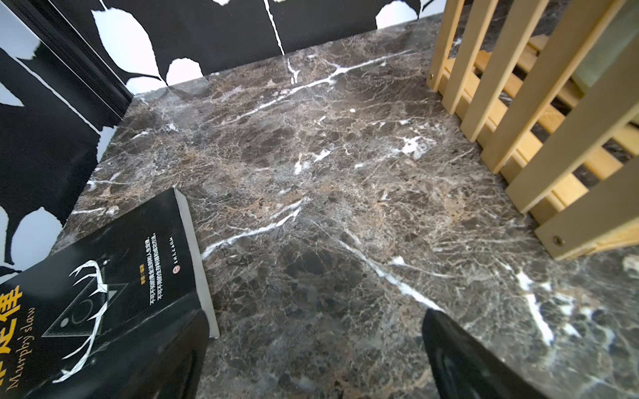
camera-to-spot at (175,291) distance ... 174 mm
the black book at (103,276) camera depth ... 194 mm
the spot at (323,144) camera distance ... 250 mm
sensor-to-spot at (135,105) distance ... 379 mm
measured depth of the spot at (365,104) ... 272 mm
